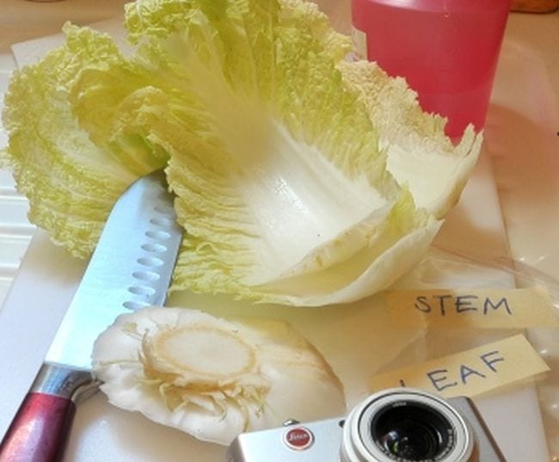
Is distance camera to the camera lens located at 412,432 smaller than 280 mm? No.
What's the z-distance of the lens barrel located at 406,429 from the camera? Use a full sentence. The distance between the lens and the lens barrel located at 406,429 is 596 mm.
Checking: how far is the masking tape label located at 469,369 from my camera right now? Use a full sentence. The masking tape label located at 469,369 appears at a camera distance of 689 mm.
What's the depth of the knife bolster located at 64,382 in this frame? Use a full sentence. In camera coordinates, the knife bolster located at 64,382 has a depth of 662 mm.
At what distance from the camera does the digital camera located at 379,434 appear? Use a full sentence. The camera is separated from the digital camera located at 379,434 by 590 mm.
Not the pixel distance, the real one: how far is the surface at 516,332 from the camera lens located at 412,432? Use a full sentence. The straight-line distance between the surface at 516,332 and the camera lens located at 412,432 is 137 mm.
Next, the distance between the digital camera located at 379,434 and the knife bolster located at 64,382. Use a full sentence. A string stretched from the digital camera located at 379,434 to the knife bolster located at 64,382 would measure 152 mm.
